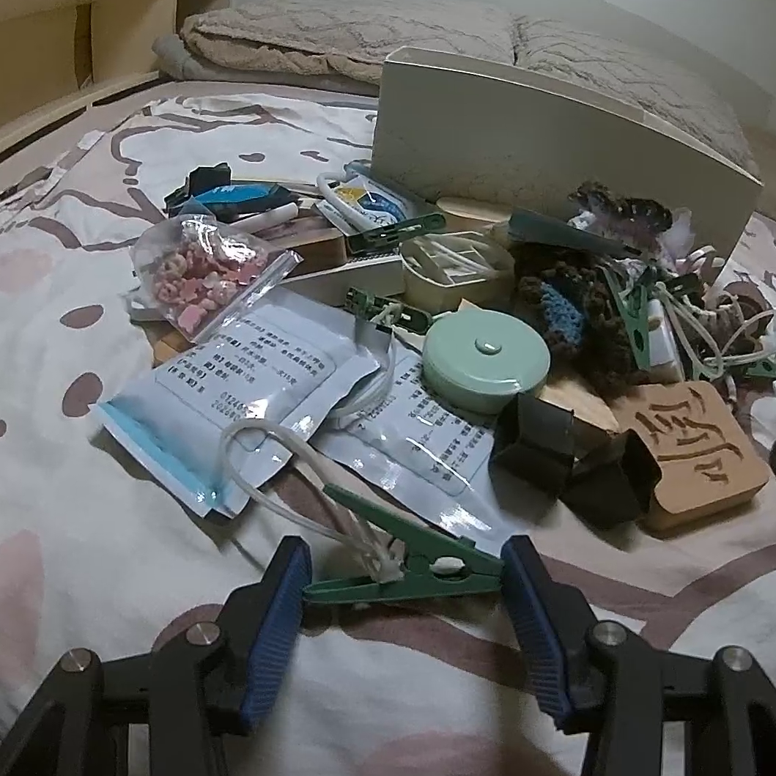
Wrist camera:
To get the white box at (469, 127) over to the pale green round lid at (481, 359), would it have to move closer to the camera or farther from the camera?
Closer

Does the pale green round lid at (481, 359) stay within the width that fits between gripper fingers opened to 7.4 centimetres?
Yep

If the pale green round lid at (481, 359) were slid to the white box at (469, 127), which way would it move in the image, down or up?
Up

